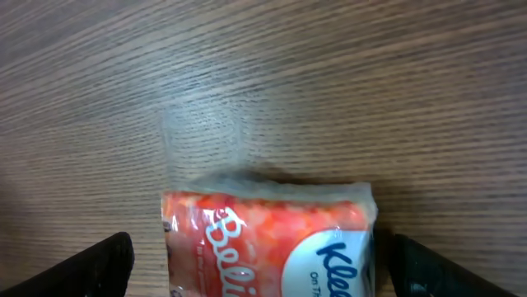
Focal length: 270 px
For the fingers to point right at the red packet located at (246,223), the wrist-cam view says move up.
